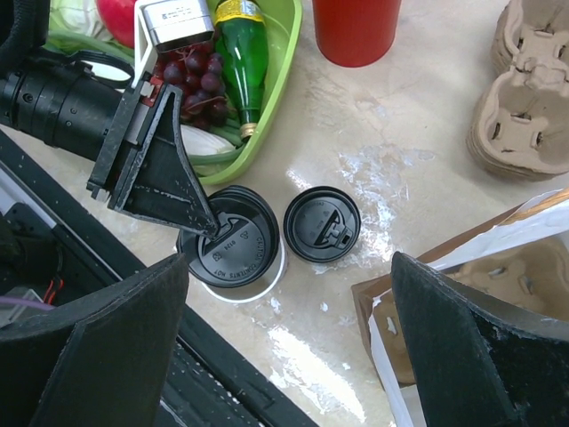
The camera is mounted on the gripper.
Input: How far does the hand need to go straight ahead to be even with the red cup? Roughly is fine. Tell me briefly.
Output: The red cup: 0.34 meters.
Input: How big is the sideways gap from the hand to the red cup, and which way? Roughly is fine. Tell me briefly.
Output: 0.07 meters right, roughly.
Input: How far are the fingers' ends from the black lid at pixel (229, 260)? Roughly is fine. Tell me briefly.
Output: My estimate: 0.16 meters.
